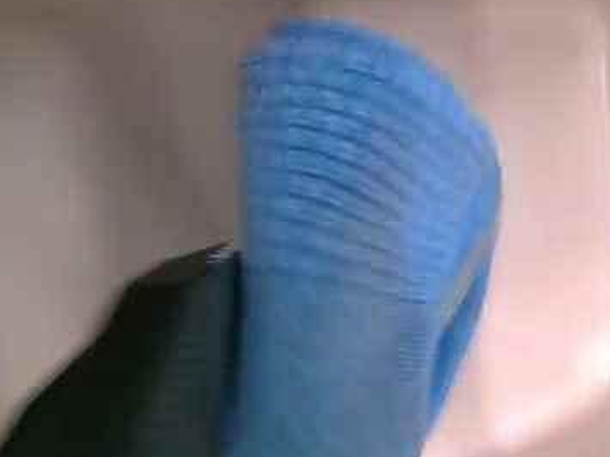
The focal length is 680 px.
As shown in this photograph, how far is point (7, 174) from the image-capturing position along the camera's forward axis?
0.488ft

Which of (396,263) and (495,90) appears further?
(495,90)

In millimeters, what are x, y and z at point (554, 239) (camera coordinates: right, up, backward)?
(84, -4, -219)

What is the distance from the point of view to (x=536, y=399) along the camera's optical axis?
228 millimetres

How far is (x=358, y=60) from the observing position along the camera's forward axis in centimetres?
8.7

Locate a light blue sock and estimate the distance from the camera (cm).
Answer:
[347, 298], 9.3 cm

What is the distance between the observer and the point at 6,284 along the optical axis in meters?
0.152

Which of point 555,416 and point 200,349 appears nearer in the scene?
point 200,349

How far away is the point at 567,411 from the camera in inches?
9.06

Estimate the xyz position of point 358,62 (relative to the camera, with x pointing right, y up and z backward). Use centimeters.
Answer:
(0.7, 2.2, -8.7)

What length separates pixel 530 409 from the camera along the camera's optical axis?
0.746 feet

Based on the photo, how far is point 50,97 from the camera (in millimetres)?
148

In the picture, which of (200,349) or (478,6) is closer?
(200,349)

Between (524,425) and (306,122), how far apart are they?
177 millimetres

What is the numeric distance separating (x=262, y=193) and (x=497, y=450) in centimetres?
16.6

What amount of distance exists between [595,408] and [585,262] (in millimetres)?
53

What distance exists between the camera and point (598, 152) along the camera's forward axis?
21.9 cm
